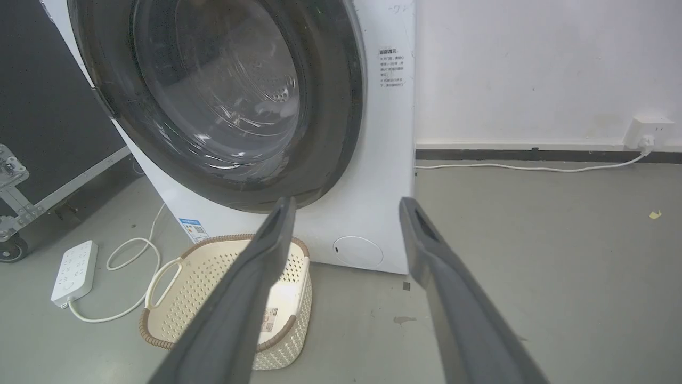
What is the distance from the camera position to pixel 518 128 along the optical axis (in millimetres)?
842

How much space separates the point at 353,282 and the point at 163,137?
51.5 centimetres

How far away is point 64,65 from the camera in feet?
2.917

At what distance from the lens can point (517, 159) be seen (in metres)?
0.894

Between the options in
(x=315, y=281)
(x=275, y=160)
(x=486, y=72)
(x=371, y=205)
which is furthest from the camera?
(x=486, y=72)

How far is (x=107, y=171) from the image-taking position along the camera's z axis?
1.227m

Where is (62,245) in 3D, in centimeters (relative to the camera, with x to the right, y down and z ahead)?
(-103.4, 20.8, 92.9)

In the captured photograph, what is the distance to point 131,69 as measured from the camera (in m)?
0.437

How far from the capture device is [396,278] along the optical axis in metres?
0.630

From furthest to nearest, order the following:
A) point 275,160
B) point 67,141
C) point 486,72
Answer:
point 67,141
point 486,72
point 275,160

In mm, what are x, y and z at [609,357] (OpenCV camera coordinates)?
(485, 298, 427)

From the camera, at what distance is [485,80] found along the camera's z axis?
78.6cm

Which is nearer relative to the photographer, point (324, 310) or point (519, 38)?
point (324, 310)

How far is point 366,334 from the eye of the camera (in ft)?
1.761

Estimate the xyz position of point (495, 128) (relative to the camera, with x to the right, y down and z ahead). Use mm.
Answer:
(528, -205, 864)

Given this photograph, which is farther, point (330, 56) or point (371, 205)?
point (371, 205)

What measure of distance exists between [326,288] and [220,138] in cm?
41.6

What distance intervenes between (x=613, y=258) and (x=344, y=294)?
0.629 meters

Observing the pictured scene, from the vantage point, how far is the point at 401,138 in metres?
0.389

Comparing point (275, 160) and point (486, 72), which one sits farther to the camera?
point (486, 72)

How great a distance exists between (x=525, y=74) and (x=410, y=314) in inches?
29.51

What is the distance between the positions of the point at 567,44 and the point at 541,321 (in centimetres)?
71.8

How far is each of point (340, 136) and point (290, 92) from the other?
13.9 centimetres
